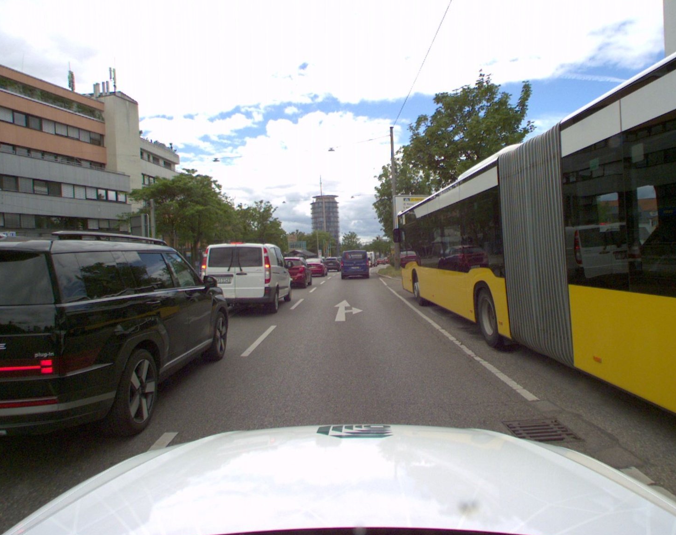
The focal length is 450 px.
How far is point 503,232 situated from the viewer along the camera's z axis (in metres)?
6.13

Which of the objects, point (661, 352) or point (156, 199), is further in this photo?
point (156, 199)

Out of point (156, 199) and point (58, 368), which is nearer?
point (58, 368)

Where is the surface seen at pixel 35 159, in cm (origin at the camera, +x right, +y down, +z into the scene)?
(-3263, -1155, 4918)

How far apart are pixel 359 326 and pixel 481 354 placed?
3532mm

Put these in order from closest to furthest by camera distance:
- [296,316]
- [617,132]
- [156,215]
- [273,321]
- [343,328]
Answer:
[617,132], [343,328], [273,321], [296,316], [156,215]

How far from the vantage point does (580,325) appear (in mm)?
4412

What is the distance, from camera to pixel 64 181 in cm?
5189

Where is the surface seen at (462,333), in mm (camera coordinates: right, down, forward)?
(2346, 1201, 8405)

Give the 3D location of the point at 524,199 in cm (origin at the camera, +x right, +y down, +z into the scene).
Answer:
(228, -82, 543)

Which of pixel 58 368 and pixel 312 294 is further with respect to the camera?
pixel 312 294

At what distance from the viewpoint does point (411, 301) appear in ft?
46.5

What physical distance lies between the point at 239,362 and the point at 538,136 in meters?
4.99

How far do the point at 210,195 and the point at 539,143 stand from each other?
195 feet

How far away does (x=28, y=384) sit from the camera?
295 centimetres

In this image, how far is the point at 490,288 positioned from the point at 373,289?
12.8 m

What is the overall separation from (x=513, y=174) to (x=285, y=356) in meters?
4.25

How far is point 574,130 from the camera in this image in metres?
4.24

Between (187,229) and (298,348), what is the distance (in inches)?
2102

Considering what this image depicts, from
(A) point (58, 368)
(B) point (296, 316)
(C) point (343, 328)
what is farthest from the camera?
(B) point (296, 316)

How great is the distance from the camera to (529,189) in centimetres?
532

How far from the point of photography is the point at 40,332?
299 centimetres

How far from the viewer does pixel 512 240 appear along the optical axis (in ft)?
19.2
